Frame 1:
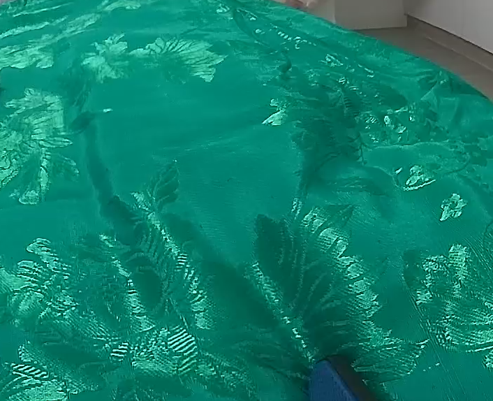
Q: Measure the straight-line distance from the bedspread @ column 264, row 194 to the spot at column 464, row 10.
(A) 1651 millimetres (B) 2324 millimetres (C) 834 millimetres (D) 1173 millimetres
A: (B) 2324 millimetres
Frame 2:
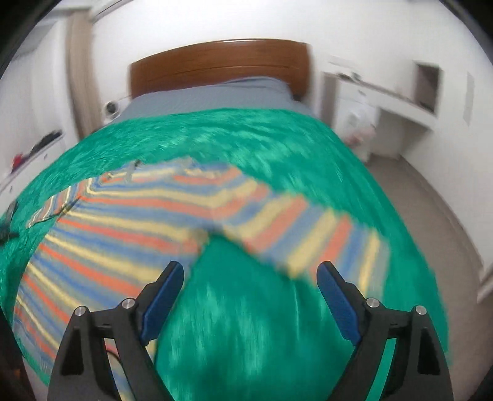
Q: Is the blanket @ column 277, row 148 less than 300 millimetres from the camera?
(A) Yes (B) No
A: (B) No
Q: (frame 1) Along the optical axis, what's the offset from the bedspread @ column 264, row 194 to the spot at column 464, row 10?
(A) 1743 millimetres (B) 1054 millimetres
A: (A) 1743 millimetres
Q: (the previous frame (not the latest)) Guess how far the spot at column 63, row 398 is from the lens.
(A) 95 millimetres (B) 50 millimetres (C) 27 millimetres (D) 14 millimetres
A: (A) 95 millimetres
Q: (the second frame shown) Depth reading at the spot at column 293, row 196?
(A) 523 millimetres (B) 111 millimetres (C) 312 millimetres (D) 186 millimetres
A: (C) 312 millimetres
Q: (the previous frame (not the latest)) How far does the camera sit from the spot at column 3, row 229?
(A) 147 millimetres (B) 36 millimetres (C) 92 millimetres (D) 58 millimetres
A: (A) 147 millimetres
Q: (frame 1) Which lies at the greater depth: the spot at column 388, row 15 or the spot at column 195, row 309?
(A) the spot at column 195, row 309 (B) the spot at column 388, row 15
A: (B) the spot at column 388, row 15
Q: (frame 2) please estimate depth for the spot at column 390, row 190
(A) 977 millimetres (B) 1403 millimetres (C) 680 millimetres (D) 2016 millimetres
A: (B) 1403 millimetres
